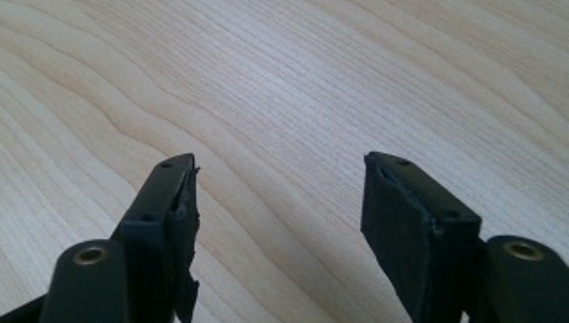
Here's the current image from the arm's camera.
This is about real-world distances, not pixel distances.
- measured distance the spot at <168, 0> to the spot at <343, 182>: 0.131 m
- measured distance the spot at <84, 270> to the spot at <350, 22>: 0.163 m
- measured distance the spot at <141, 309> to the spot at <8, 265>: 0.118 m
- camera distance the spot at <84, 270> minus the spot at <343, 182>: -0.096 m
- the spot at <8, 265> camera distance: 0.148 m
